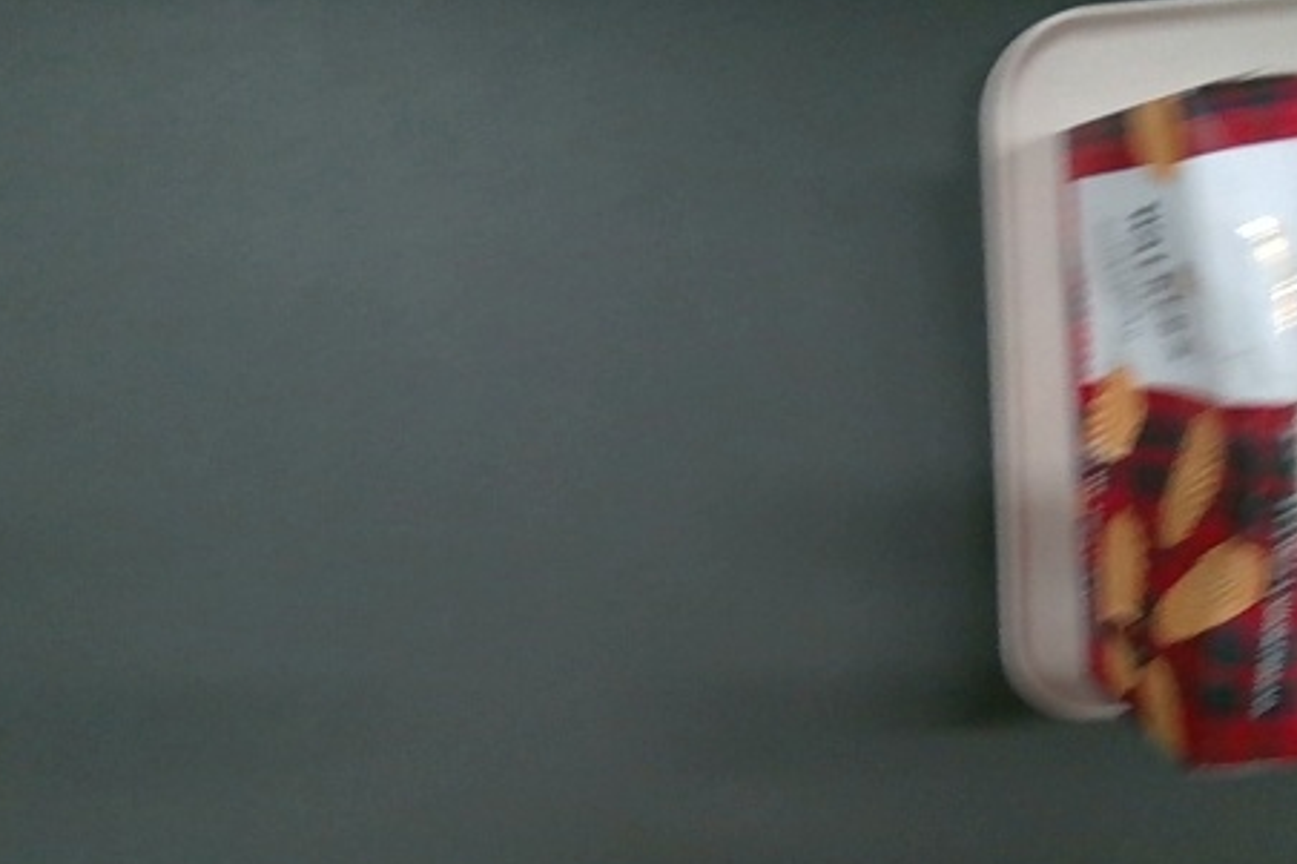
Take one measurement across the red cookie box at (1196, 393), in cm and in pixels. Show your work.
Real size ~ 20.9 cm
Edges: (1196, 90), (1196, 764)
Size in the image = 764 - 90 = 674 px
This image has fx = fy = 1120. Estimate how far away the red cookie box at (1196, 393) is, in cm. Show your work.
Depth = focal length * real size / size in the image = 1120 * 20.9 / 674 = 34.7 cm
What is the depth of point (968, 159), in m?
0.407
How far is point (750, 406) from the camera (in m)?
0.430
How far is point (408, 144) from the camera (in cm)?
41.0
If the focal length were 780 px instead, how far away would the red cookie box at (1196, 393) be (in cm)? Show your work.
Depth = focal length * real size / size in the image = 780 * 20.9 / 674 = 24.2 cm
